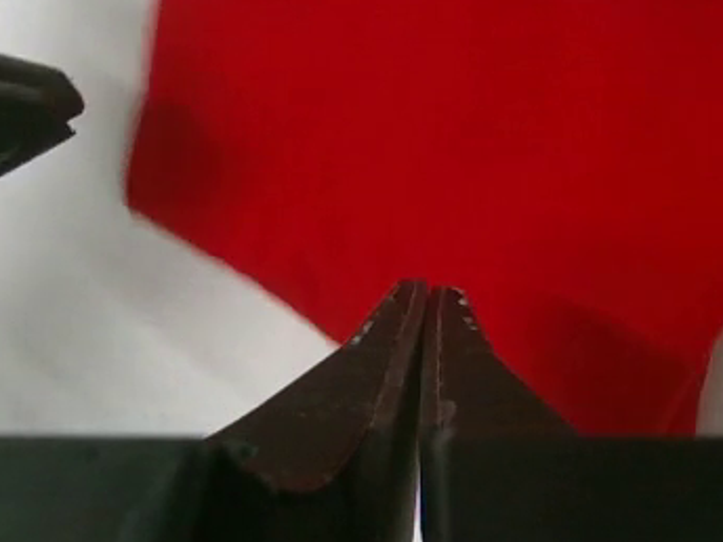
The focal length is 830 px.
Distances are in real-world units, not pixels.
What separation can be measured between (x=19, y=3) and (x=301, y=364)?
0.216 meters

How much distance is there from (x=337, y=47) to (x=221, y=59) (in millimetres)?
53

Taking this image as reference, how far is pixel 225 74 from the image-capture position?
11.06 inches

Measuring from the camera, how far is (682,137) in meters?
0.179

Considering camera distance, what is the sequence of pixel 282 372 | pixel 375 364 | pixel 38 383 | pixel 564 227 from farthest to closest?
pixel 38 383 → pixel 282 372 → pixel 564 227 → pixel 375 364

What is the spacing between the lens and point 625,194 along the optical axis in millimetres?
190

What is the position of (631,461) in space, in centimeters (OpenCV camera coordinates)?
(1.1, 0.8, 3.4)

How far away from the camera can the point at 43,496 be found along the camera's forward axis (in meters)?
0.035

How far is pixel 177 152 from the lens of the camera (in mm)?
306

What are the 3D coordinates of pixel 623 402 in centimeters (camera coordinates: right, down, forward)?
(6.5, 3.3, 20.0)

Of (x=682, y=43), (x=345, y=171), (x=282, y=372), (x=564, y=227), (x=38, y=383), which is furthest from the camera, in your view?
(x=38, y=383)

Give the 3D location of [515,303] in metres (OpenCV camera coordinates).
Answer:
(0.041, 0.009, 0.216)

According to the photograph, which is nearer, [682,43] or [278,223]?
[682,43]

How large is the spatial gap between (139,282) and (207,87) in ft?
0.312

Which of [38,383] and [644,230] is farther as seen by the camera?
[38,383]

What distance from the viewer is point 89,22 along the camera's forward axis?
0.337 metres

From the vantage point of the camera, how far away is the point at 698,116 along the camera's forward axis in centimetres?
17.5

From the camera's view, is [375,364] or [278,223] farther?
[278,223]

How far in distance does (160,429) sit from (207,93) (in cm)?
14.5

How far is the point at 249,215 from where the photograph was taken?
0.284m

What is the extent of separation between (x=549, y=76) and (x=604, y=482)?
0.179 meters

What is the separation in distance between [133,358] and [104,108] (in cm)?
10.3

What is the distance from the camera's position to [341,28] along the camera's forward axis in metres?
0.245
